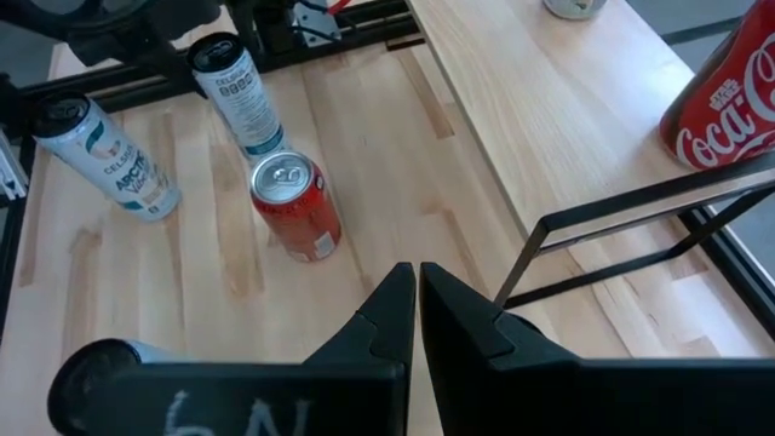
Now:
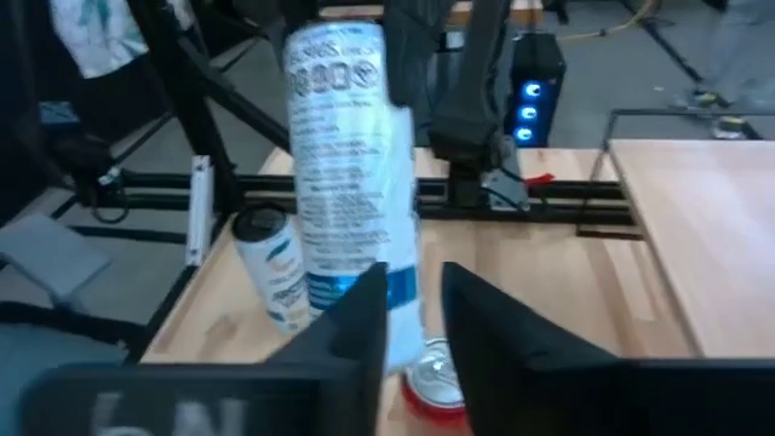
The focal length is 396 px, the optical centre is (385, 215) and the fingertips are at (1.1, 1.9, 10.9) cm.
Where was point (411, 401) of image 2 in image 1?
[260, 207]
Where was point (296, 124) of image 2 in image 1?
out of view
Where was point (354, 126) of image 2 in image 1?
out of view
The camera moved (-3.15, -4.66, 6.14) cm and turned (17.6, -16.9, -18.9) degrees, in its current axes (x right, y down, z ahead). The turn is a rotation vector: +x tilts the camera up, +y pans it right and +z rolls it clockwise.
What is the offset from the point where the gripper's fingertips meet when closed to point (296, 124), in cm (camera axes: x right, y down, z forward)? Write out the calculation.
Same point in image 1: out of view, so can't triangulate
Depth by eye ≈ 17.3 cm
Right of the camera = (x − centre x) × depth / focal length = (296 − 385) × 17.3 / 396 = -3.9 cm
Down from the camera = (y − centre y) × depth / focal length = (124 − 215) × 17.3 / 396 = -4.0 cm
From the fingertips = (right, down, depth) − fingertips = (-3.9, -4.0, 17.3) − (1.1, 1.9, 10.9) = (-5.0, -5.9, 6.4) cm
Between the fingers? no
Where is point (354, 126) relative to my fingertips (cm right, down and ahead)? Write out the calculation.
Same point in image 1: out of view, so can't triangulate
Depth by eye ≈ 16.2 cm
Right of the camera = (x − centre x) × depth / focal length = (354 − 385) × 16.2 / 396 = -1.3 cm
Down from the camera = (y − centre y) × depth / focal length = (126 − 215) × 16.2 / 396 = -3.6 cm
From the fingertips = (right, down, depth) − fingertips = (-1.3, -3.6, 16.2) − (1.1, 1.9, 10.9) = (-2.4, -5.5, 5.3) cm
Between the fingers? no
